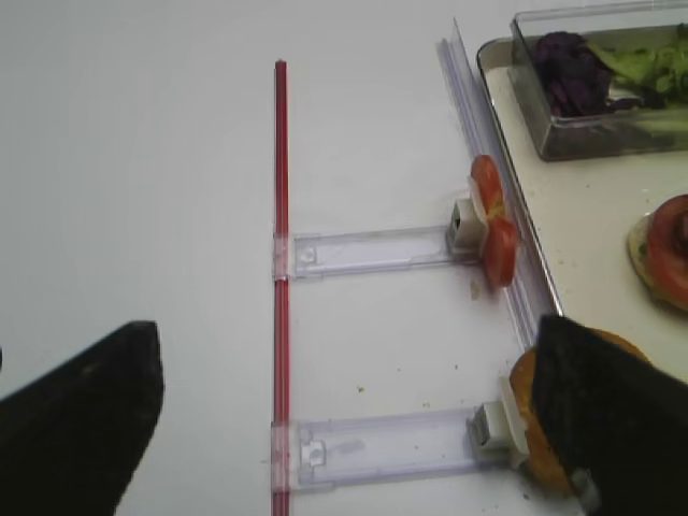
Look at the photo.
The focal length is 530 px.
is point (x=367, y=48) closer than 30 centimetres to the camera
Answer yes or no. No.
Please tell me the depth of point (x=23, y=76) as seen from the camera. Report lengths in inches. 20.8 inches.
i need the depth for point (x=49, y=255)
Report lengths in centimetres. 40.9 centimetres.
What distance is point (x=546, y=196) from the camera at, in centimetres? 42.1 centimetres.
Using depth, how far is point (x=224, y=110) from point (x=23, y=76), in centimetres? 21.5 centimetres.
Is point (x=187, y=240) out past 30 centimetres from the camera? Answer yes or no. Yes.
